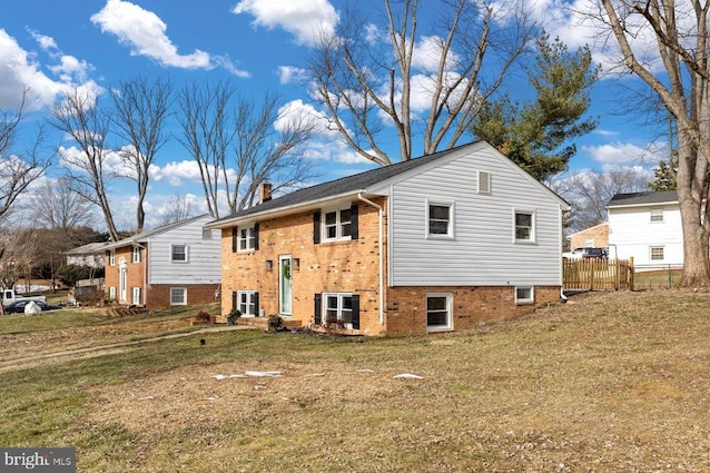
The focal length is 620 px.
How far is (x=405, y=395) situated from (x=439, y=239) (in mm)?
9495

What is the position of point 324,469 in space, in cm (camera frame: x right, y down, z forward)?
(-27, 203, 540)

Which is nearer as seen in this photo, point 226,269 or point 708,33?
point 708,33

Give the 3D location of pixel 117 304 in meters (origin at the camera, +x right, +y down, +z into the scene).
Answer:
(-14.80, 4.23, 38.54)

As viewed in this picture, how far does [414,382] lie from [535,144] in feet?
80.8

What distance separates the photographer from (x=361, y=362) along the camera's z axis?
11.8 m

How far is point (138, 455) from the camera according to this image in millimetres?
6064

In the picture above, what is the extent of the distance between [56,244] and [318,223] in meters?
51.5

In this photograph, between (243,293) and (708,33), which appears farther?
(243,293)

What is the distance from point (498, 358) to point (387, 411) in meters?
4.87

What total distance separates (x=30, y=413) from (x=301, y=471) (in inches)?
186

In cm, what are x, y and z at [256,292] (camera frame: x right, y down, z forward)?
(-367, 207, 2305)

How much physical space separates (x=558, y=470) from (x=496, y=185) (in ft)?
46.9

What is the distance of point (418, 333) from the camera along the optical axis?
16.8 meters

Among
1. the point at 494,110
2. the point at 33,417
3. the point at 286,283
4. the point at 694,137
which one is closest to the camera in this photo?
the point at 33,417

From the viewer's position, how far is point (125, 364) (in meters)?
12.5

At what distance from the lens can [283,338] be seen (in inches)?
671

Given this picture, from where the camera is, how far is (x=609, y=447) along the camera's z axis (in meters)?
5.68

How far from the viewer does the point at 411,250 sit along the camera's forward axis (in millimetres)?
16735

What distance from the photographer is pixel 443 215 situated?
57.9 feet

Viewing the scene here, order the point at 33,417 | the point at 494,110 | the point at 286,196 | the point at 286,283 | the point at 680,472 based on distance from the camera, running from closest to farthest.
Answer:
the point at 680,472 → the point at 33,417 → the point at 286,283 → the point at 286,196 → the point at 494,110

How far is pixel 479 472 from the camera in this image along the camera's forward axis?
17.1 feet

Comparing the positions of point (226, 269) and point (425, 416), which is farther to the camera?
point (226, 269)
